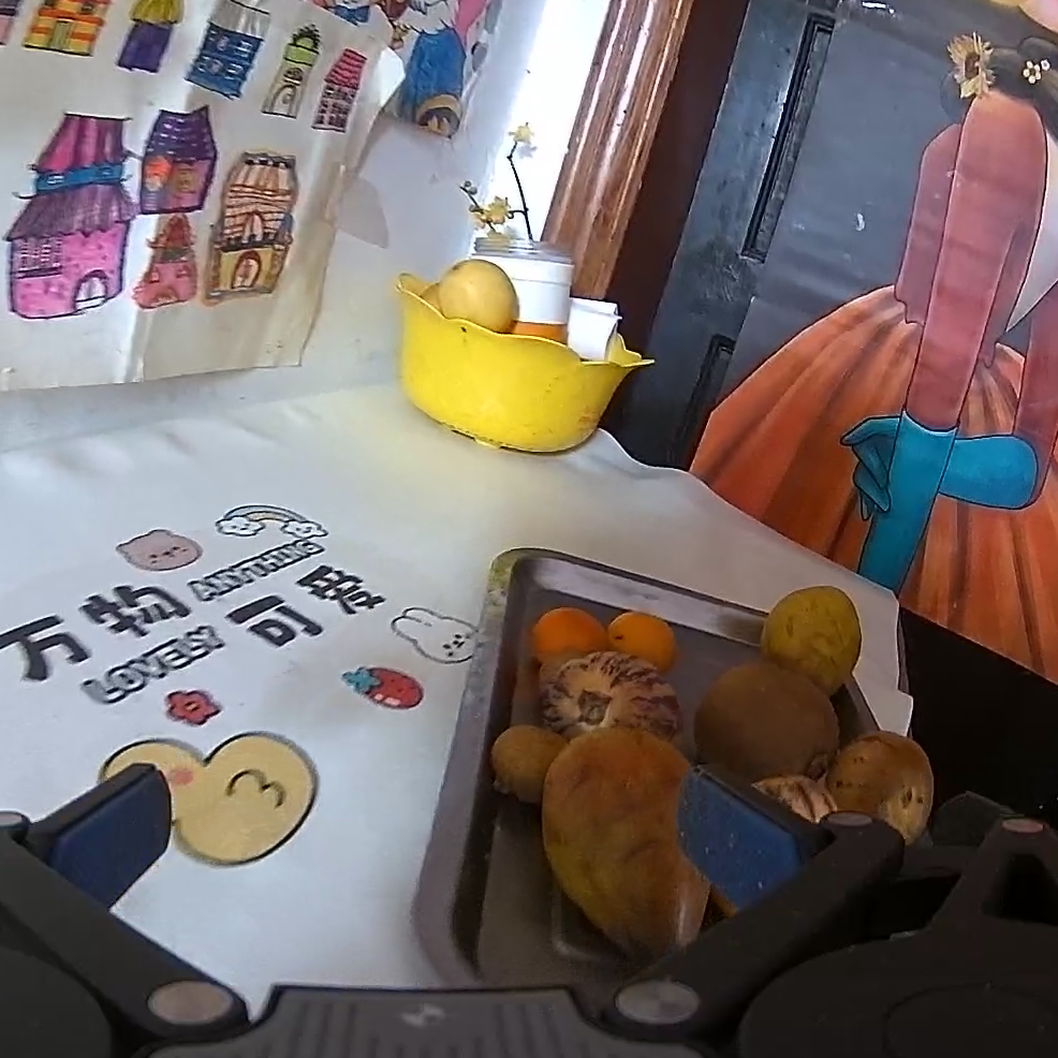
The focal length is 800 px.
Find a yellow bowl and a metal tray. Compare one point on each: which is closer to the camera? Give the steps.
Yellow bowl: pixel (502, 388), depth: about 56.3 cm
Metal tray: pixel (497, 922), depth: about 21.8 cm
Depths: 21.8 < 56.3
Closer: metal tray
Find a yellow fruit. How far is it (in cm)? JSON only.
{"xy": [812, 631], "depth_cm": 35.3}
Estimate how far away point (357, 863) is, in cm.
22.5
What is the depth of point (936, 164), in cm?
66.2
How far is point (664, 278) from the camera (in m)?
0.841
